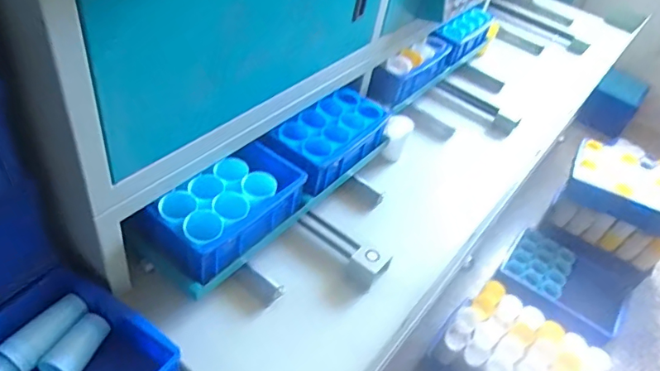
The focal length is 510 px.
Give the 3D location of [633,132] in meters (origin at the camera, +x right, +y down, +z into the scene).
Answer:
(1.447, -0.250, 2.422)

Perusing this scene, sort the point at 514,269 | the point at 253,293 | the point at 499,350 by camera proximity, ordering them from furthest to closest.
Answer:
1. the point at 514,269
2. the point at 499,350
3. the point at 253,293

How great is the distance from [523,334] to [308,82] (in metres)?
0.917

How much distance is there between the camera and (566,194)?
178.7cm

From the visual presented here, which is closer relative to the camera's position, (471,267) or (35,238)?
(35,238)

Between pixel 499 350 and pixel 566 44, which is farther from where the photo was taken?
pixel 566 44

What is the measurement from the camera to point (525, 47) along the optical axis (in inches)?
68.41

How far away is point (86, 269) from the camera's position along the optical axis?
907 mm

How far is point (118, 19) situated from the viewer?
2.009 ft

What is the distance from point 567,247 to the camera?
1761 mm

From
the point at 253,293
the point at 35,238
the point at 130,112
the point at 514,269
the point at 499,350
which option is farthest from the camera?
the point at 514,269

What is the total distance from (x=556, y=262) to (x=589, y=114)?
85.4 centimetres

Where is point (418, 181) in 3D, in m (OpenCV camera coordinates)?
(0.215, -0.009, 1.227)

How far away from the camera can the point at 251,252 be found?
941mm

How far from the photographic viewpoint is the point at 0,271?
0.770 m

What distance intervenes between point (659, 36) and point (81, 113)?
241.3cm

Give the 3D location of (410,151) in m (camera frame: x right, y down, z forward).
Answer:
(0.203, -0.084, 1.282)

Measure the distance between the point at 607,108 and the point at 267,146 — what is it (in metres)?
1.812

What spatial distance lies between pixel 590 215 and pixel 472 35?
78.2 cm

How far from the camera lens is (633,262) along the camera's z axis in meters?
1.745

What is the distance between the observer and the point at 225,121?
878 mm

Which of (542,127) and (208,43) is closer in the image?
(208,43)

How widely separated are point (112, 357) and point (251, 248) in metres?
0.290
